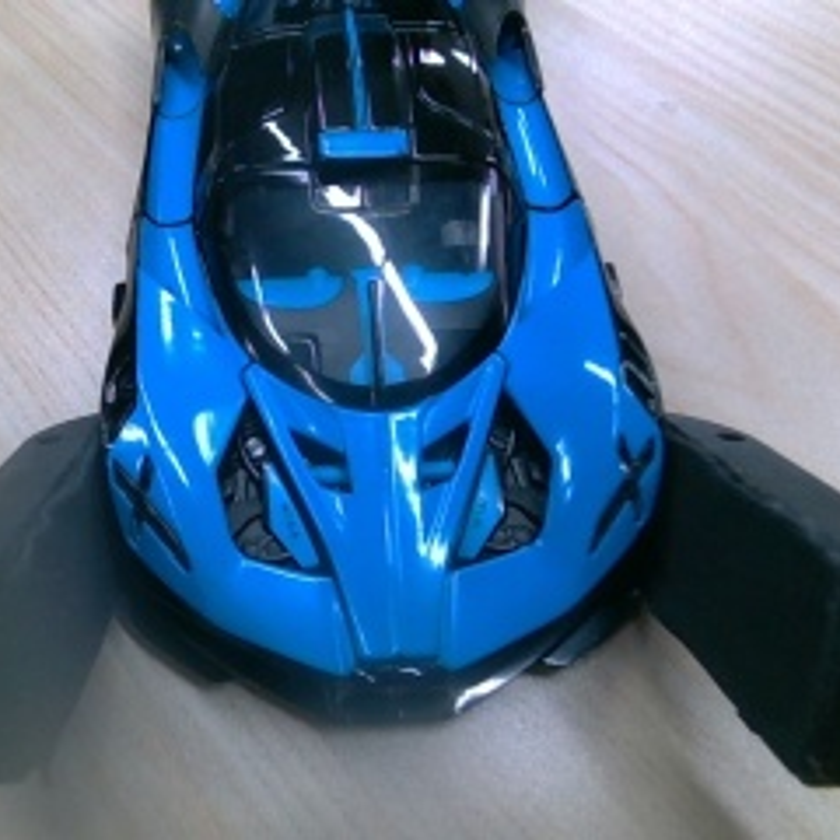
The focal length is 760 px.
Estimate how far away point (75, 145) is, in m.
0.148
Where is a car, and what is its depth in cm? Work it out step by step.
Position in the image: (379, 397)
Endpoints: (110, 360), (645, 360)
Size in pixels = 645 - 110 = 535 px
Physical size ≈ 6.0 cm
Distance from the camera = focal length · physical size / size in pixels = 760 · 6.0 / 535 = 8.5 cm
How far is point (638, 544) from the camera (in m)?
0.080
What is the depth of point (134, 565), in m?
0.081
